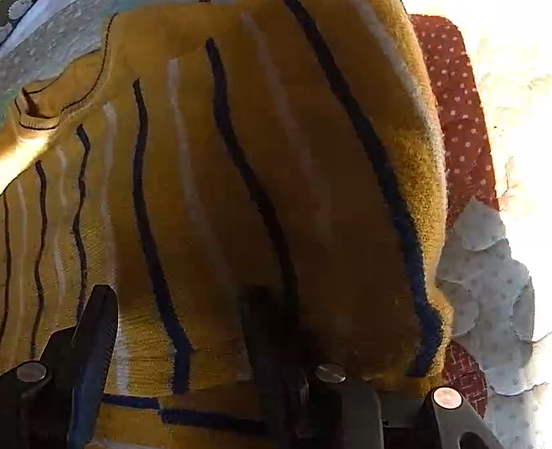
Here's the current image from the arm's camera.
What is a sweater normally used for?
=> Wearing to keep warm.
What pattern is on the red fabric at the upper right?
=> It has small, light polka dots.
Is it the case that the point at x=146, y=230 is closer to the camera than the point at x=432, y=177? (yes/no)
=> no
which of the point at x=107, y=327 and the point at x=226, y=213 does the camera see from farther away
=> point at x=226, y=213
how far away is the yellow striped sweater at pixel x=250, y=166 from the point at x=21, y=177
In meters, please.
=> 0.178
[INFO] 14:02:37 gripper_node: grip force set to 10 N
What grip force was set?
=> The grip force was set to 10 N.
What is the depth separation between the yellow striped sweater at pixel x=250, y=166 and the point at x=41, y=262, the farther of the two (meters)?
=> 0.050
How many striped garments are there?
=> Just one.
